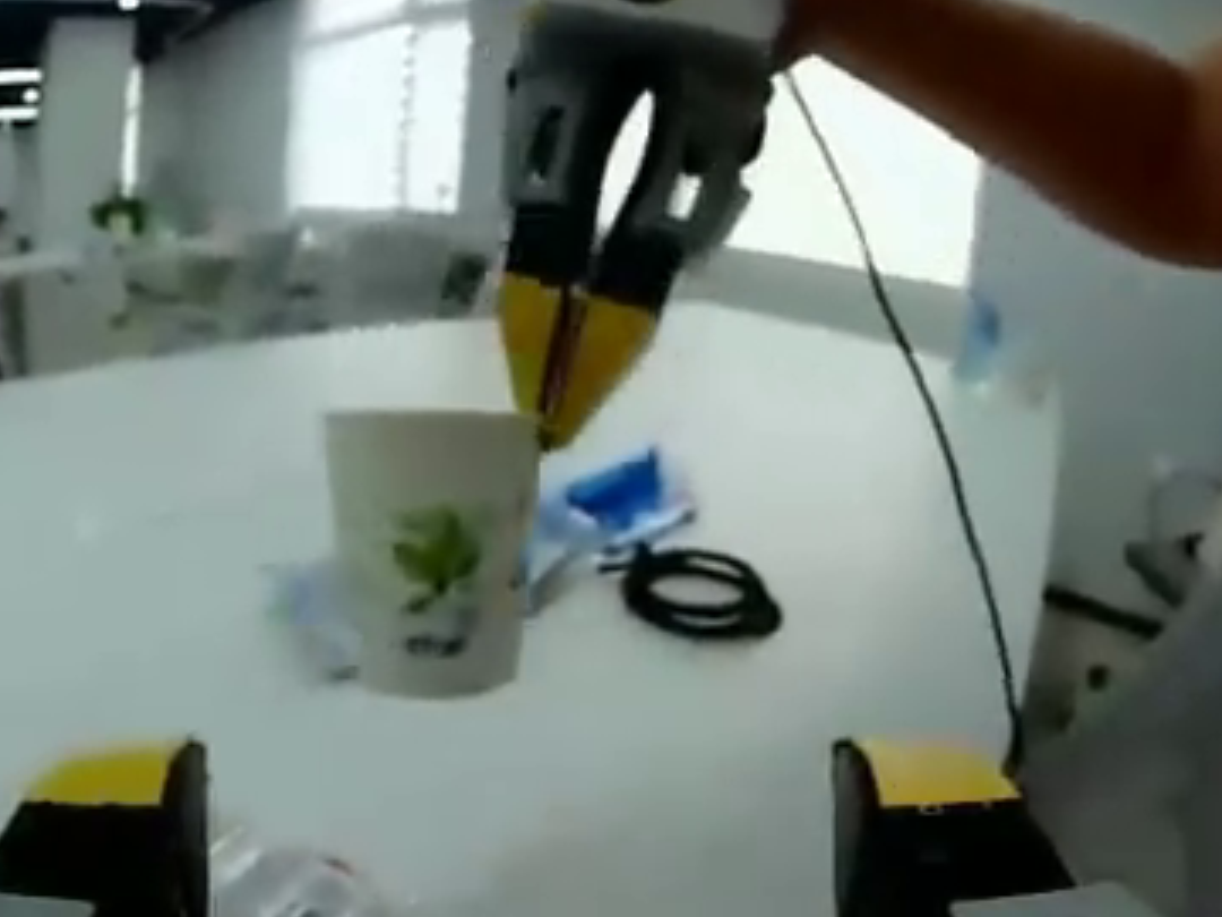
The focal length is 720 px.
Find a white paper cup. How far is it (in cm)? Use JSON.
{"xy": [436, 487], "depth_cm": 18.5}
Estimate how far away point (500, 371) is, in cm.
108.0
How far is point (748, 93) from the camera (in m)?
0.191
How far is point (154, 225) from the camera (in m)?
3.149
